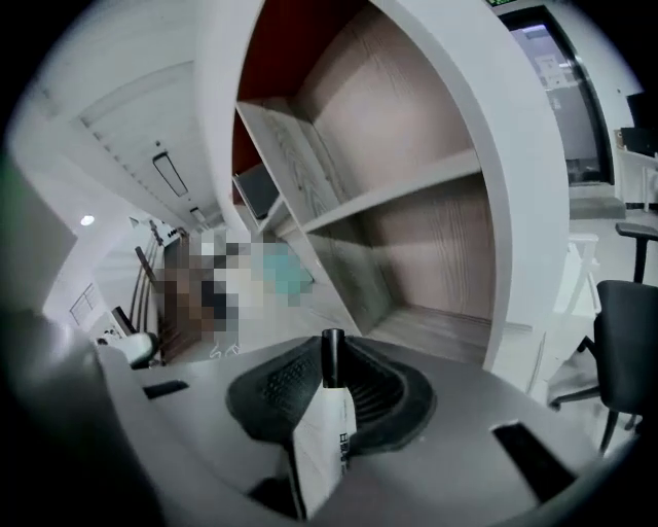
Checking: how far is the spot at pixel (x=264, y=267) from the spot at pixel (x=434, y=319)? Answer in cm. 70 centimetres.
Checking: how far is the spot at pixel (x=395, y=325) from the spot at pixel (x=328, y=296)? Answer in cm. 31 centimetres.
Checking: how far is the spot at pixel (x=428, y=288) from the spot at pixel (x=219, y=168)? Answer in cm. 176 centimetres.
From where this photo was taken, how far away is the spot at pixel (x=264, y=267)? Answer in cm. 71 centimetres.
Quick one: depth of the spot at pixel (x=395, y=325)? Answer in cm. 32 centimetres.
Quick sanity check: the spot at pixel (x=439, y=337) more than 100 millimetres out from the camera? Yes.
